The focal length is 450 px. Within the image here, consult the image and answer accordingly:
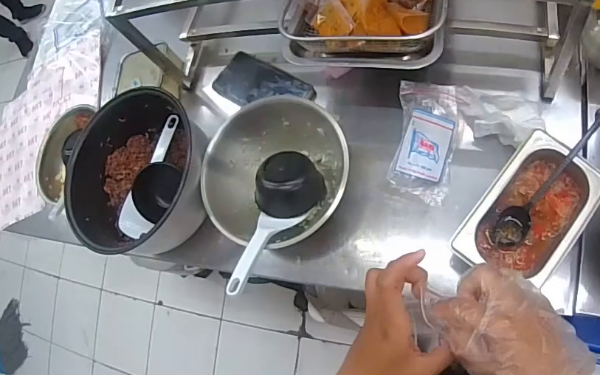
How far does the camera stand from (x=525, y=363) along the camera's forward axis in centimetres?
29.1

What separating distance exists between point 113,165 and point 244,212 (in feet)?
0.788

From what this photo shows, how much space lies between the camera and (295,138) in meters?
0.625

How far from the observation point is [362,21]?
1.674ft

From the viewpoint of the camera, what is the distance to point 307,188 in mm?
587

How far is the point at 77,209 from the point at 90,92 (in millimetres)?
309

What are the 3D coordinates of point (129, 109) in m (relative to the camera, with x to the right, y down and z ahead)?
(-0.302, -0.141, 0.752)

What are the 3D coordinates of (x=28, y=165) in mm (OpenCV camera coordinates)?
(-579, -63, 836)

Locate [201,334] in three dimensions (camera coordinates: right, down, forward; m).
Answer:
(-0.367, 0.510, 1.539)

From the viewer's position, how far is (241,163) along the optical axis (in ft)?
2.072

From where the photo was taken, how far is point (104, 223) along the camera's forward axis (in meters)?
0.660

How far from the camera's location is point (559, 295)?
504mm

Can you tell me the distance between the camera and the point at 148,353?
158.7 centimetres

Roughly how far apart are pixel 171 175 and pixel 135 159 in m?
0.088

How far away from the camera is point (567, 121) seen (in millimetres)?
538
